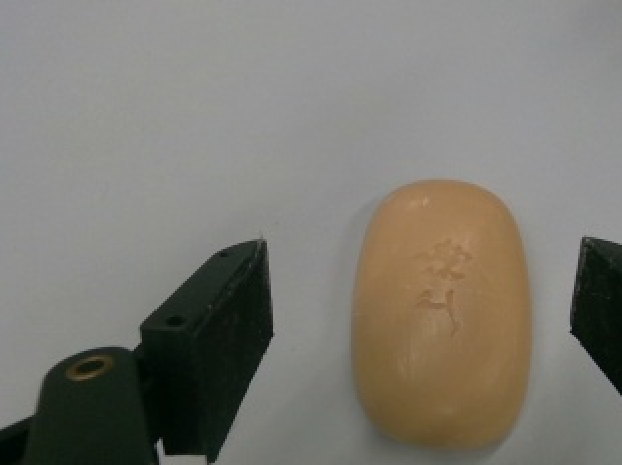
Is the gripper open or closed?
The gripper is open, with its fingers apart.

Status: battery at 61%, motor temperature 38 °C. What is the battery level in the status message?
The battery level is 61%.

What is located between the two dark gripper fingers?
A bar of soap lies between the two gripper fingers.

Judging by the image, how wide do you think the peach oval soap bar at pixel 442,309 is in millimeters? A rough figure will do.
roughly 56 millimeters

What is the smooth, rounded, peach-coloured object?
A bar of soap

